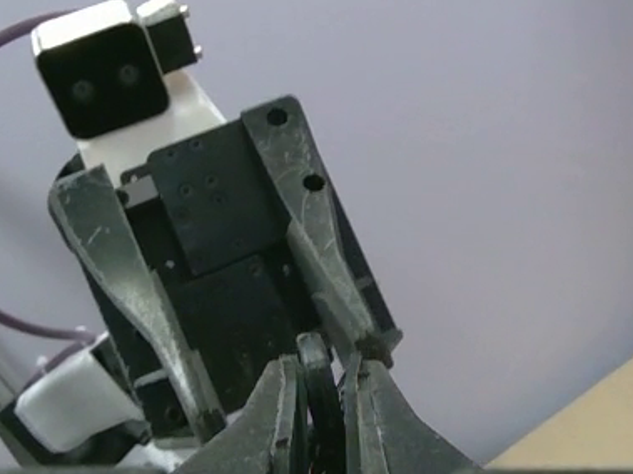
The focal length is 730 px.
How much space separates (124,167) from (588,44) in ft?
1.916

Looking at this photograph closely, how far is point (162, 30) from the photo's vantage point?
0.892 ft

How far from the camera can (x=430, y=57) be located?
71.5cm

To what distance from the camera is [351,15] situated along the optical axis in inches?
27.85

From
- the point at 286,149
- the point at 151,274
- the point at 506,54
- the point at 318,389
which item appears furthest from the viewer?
the point at 506,54

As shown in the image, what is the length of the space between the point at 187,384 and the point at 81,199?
87 mm

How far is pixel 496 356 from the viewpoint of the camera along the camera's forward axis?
76.9cm

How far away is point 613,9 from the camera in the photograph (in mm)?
710

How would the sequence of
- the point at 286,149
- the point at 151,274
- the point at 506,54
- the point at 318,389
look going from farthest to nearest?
the point at 506,54 > the point at 286,149 > the point at 151,274 > the point at 318,389

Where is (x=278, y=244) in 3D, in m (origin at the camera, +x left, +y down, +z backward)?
(0.013, 0.002, -0.248)

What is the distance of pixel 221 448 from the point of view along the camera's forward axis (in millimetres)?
92

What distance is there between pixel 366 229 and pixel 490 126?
6.42 inches

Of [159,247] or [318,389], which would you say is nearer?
[318,389]

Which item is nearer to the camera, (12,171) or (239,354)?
(239,354)

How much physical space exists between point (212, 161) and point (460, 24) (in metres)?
0.519

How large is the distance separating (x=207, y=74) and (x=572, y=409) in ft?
1.648

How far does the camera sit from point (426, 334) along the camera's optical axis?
0.763 meters

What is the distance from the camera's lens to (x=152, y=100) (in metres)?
0.282

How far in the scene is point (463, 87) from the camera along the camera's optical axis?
0.721 m

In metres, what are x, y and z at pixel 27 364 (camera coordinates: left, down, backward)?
(0.304, 0.135, -0.775)

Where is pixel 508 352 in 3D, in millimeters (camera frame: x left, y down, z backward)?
(-205, 124, -768)

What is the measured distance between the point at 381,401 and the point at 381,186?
2.082 ft
